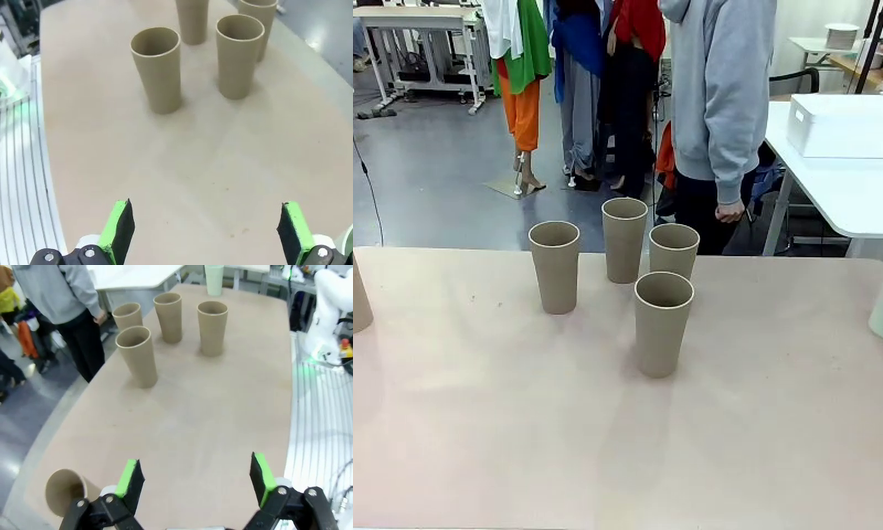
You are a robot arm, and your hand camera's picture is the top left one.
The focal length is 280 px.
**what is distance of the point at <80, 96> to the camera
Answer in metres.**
0.620 m

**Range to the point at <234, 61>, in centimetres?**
47.8 cm

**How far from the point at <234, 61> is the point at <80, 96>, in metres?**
0.364 m

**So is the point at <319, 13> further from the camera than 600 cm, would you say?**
No

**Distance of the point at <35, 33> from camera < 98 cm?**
No

